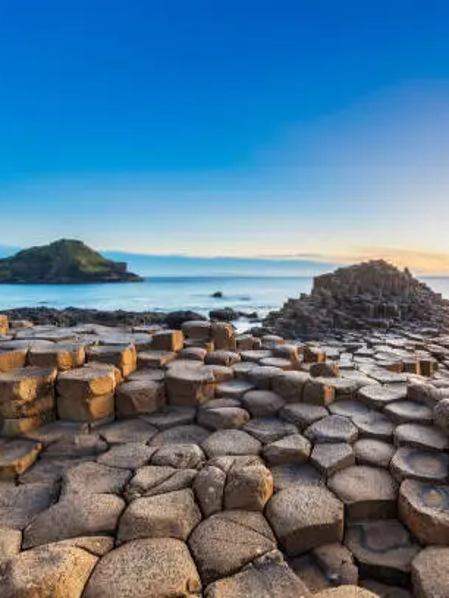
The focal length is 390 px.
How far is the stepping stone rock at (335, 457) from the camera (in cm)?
337.9
